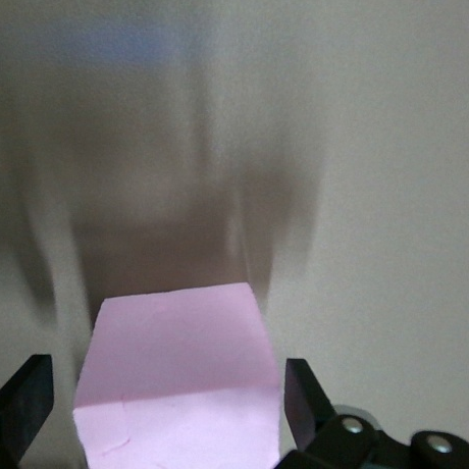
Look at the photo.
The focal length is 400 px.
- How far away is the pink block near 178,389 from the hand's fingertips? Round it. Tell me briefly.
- About 5cm straight-line.
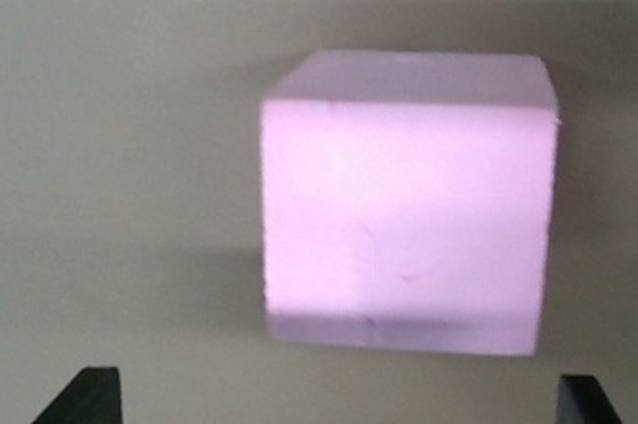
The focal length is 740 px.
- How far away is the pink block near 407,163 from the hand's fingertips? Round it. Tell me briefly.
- About 6cm straight-line.
